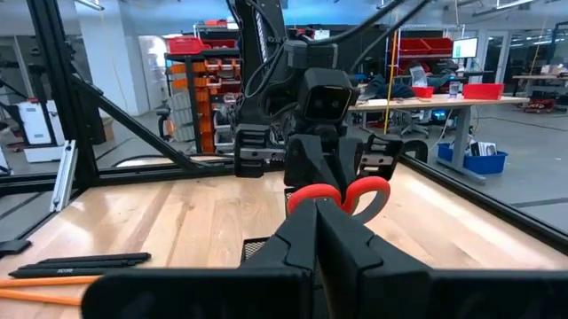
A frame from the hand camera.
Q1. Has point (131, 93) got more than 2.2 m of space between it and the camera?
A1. Yes.

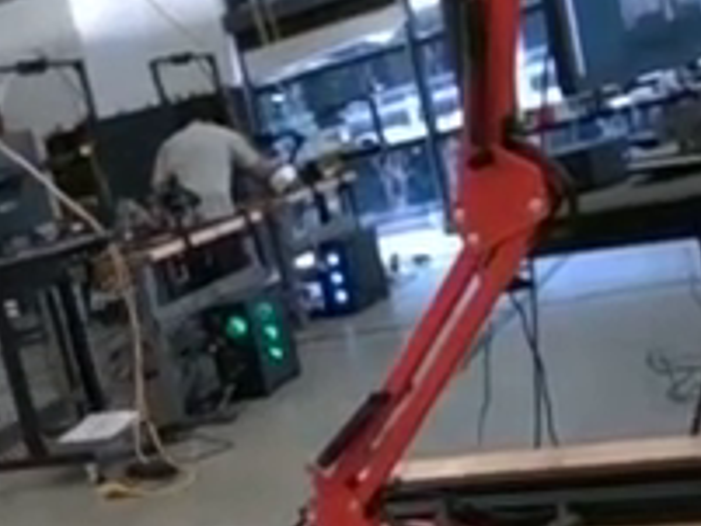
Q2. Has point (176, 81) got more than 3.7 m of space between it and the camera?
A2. Yes.

